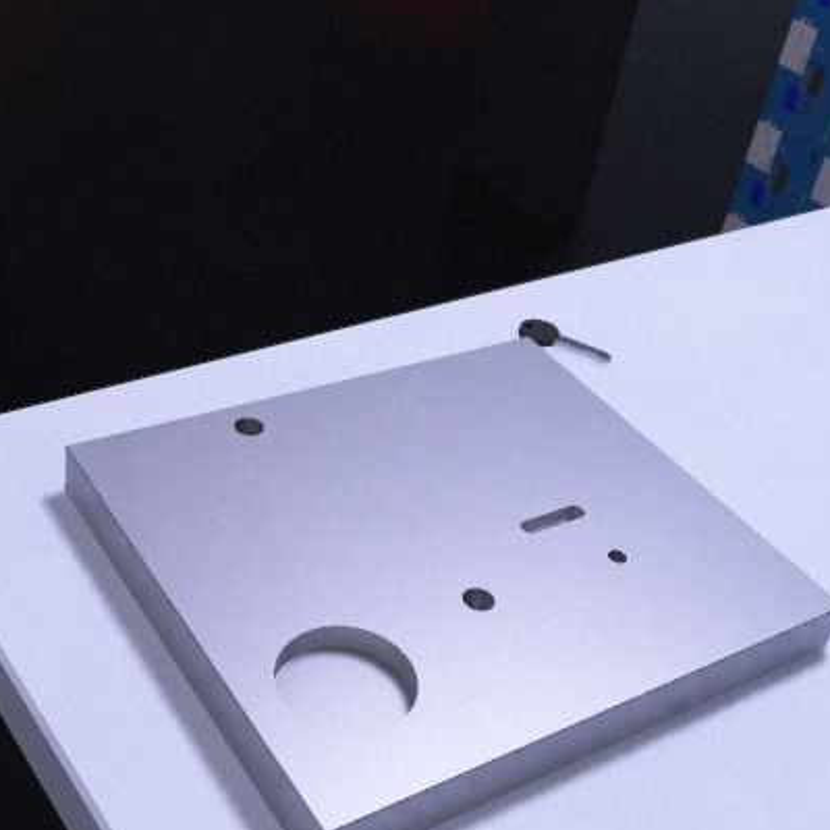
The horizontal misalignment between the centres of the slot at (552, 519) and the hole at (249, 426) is 0.118 meters.
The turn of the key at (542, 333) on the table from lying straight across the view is 35°.
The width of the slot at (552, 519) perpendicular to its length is 0.007 meters.
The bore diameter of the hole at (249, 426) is 0.011 meters.
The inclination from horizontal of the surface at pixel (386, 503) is 0°.
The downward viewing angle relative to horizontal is 35°.
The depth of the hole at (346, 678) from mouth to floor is 0.009 meters.
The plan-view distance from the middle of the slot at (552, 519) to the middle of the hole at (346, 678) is 0.114 meters.
